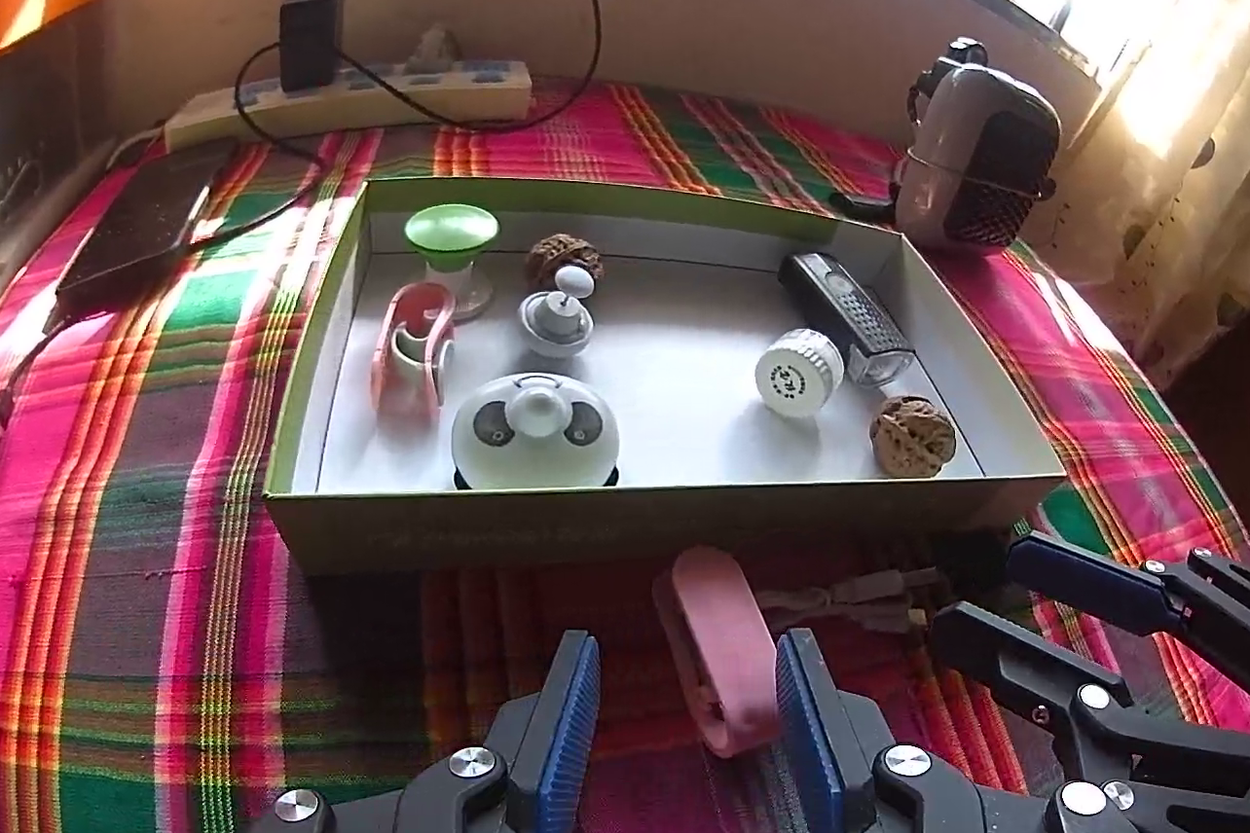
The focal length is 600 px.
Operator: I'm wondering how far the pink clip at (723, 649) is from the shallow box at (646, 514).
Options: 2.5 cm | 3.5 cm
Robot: 3.5 cm
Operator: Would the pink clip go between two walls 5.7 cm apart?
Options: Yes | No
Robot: Yes
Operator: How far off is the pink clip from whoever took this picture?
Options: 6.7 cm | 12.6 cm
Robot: 12.6 cm
